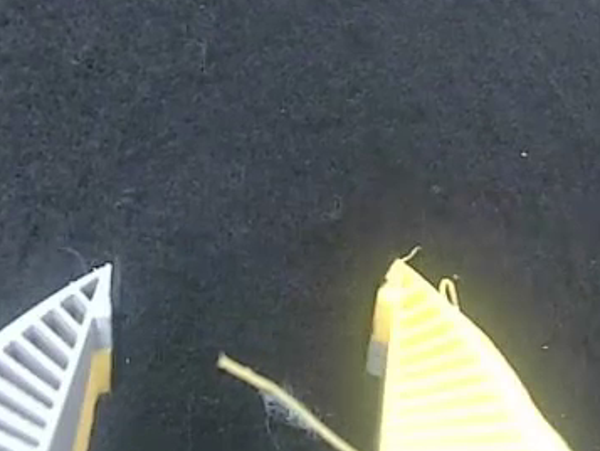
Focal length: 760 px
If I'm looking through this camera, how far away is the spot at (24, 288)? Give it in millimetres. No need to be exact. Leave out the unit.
152

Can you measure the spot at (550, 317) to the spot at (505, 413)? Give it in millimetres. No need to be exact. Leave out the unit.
103

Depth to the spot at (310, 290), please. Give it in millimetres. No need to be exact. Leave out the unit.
179

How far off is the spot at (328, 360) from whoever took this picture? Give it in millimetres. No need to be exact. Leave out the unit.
176

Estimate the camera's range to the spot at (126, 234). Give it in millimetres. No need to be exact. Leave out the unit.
165

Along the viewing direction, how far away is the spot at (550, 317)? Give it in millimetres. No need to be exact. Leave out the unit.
200

